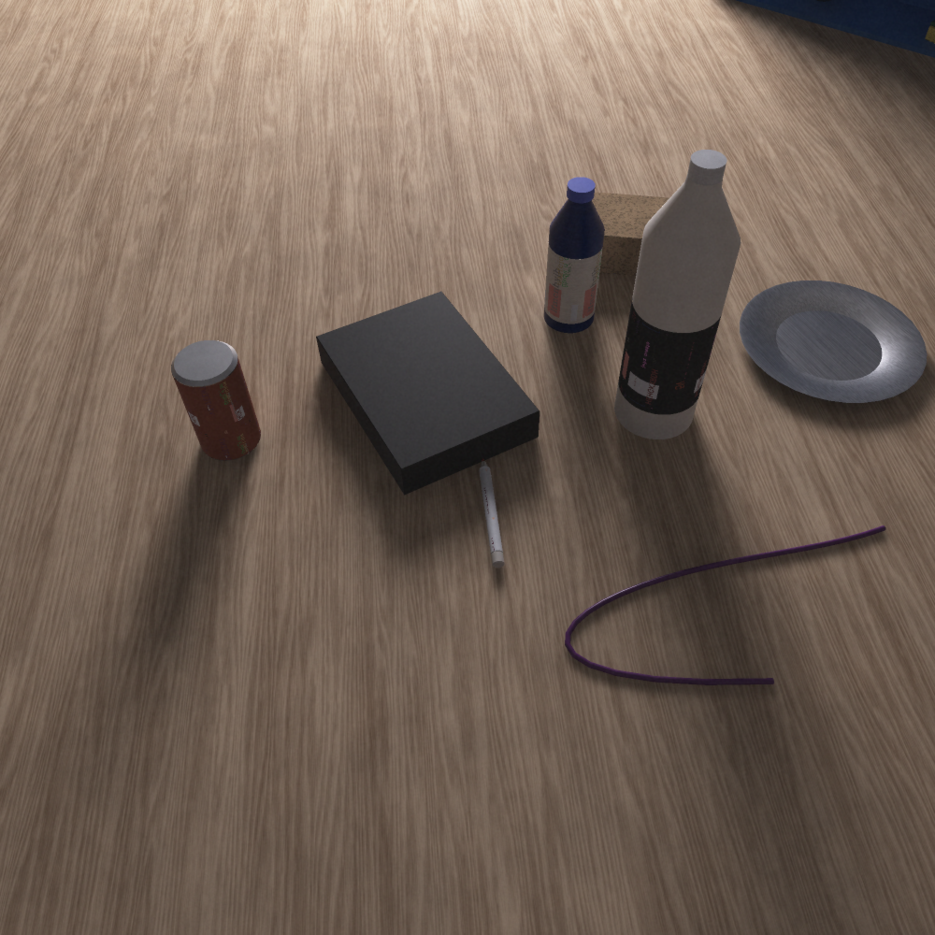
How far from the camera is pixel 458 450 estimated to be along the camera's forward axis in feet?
2.912

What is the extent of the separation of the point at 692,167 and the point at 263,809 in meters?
0.640

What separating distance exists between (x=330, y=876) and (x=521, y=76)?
1.279 meters

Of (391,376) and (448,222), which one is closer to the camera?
(391,376)

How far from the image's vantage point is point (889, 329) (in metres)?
1.028

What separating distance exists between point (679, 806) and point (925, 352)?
622 millimetres

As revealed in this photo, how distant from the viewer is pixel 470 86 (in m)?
1.440

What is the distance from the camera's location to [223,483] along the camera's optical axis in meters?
0.911

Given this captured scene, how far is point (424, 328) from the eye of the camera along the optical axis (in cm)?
99.5

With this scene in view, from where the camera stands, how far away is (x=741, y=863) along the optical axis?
66.4 centimetres

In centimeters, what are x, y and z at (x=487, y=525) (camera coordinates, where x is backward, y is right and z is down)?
(-86.0, 2.0, 5.8)

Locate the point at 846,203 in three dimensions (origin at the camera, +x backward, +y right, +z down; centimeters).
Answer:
(-121.0, 53.5, -37.3)

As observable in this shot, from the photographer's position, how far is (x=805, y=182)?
124.4 cm

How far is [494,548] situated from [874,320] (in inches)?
22.52

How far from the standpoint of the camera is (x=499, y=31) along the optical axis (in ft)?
5.140

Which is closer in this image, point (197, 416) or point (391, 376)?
point (197, 416)

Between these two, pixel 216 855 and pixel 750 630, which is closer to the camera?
pixel 216 855
